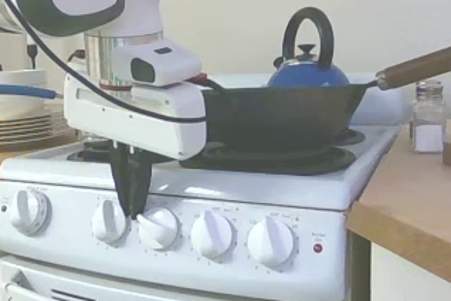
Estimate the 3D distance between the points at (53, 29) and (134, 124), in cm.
14.9
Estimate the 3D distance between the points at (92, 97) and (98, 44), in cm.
9.0
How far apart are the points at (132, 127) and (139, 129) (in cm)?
1.1
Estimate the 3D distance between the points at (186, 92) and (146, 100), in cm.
4.6
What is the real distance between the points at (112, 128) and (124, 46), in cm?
10.8
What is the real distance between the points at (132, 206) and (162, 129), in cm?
12.3
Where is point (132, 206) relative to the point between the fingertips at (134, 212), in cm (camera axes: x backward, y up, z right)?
1.8, 1.0, 0.0
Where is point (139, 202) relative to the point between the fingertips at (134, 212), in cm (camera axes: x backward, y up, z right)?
1.4, 1.4, 0.8
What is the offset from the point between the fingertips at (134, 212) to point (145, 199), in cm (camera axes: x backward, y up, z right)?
0.8, 1.6, 1.4
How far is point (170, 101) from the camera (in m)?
0.557
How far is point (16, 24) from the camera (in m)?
0.531
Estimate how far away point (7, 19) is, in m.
0.534
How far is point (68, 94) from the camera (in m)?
0.680
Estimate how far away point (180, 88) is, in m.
0.570
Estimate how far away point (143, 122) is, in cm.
60.1
